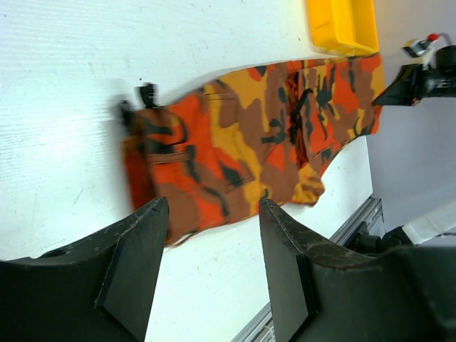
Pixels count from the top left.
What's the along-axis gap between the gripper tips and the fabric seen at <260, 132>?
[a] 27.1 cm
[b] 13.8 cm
[a] 27.1 cm
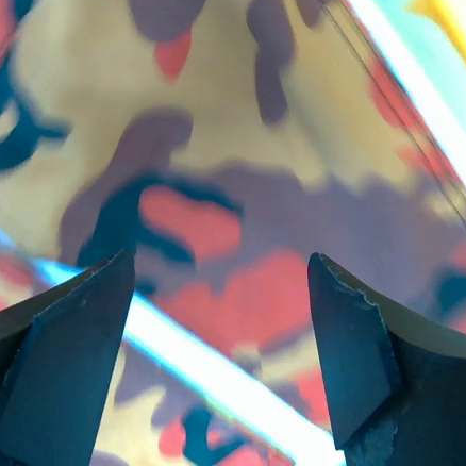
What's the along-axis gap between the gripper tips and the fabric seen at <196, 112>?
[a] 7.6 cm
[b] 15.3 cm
[a] 7.6 cm
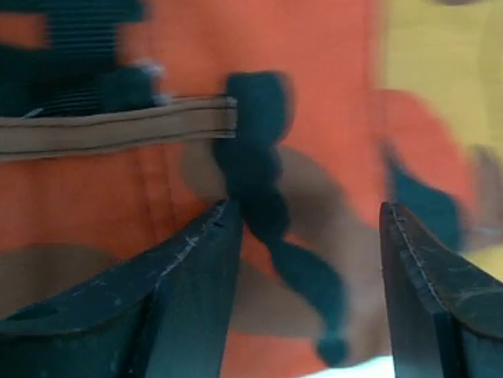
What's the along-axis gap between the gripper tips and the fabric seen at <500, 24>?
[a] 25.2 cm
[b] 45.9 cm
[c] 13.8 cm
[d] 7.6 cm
[d] 7.6 cm
